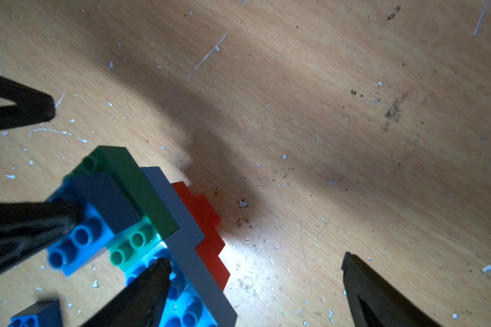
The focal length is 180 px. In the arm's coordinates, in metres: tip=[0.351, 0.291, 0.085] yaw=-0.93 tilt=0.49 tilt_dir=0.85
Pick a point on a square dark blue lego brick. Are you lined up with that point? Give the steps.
Square dark blue lego brick: at (42, 315)
Going straight down, the gripper lands at: (261, 223)
Gap right in the picture ≈ -0.222 m
Gap up in the picture ≈ -0.095 m
Picture right, in the arm's axes = (cos(yaw), sin(yaw)) = (cos(-0.93), sin(-0.93)) = (0.598, -0.802)
Picture up, in the arm's axes = (-sin(yaw), cos(yaw)) = (0.802, 0.598)
Move = gap right × picture right + gap up × picture up = -0.222 × (0.598, -0.802) + (-0.095) × (0.802, 0.598) = (-0.209, 0.121) m
Goal = tip + move = (0.351, 0.291) + (-0.209, 0.121) = (0.142, 0.412) m
Distance to move = √((-0.209)² + 0.121²) = 0.241 m
Lined up (within 0.02 m)? 0.241 ≥ 0.02, so no
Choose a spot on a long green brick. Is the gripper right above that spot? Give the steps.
Long green brick: at (110, 159)
Going straight down, the gripper lands at: (261, 223)
Gap right in the picture ≈ -0.076 m
Gap up in the picture ≈ 0.052 m
Picture right, in the arm's axes = (cos(yaw), sin(yaw)) = (cos(-0.93), sin(-0.93)) = (0.598, -0.802)
Picture up, in the arm's axes = (-sin(yaw), cos(yaw)) = (0.802, 0.598)
Move = gap right × picture right + gap up × picture up = -0.076 × (0.598, -0.802) + 0.052 × (0.802, 0.598) = (-0.004, 0.092) m
Goal = tip + move = (0.351, 0.291) + (-0.004, 0.092) = (0.347, 0.383) m
Distance to move = √((-0.004)² + 0.092²) = 0.092 m
Lined up (within 0.02 m)? 0.092 ≥ 0.02, so no
